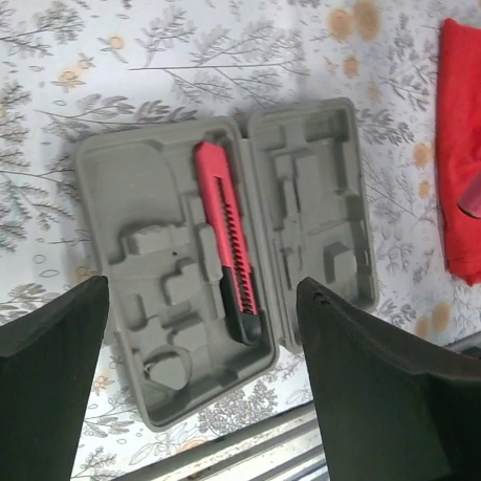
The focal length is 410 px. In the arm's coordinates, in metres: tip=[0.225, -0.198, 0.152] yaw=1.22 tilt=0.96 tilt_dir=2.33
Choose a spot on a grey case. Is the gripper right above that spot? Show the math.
Grey case: pixel (296, 171)
Spot straight below the gripper: (95, 254)
Gap right in the picture ≈ 0.165 m
Gap up in the picture ≈ 0.060 m
Picture right, in the arm's axes = (cos(yaw), sin(yaw)) = (cos(1.22), sin(1.22)) = (0.344, 0.939)
Picture up, in the arm's axes = (-sin(yaw), cos(yaw)) = (-0.939, 0.344)
Move = gap right * picture right + gap up * picture up = 0.165 * (0.344, 0.939) + 0.060 * (-0.939, 0.344) = (0.000, 0.176) m
New position = tip + move = (0.225, -0.198) + (0.000, 0.176) = (0.225, -0.022) m
Distance to move = sqrt(0.000^2 + 0.176^2) = 0.176 m
Lined up (within 0.02 m)? 0.176 >= 0.02, so no
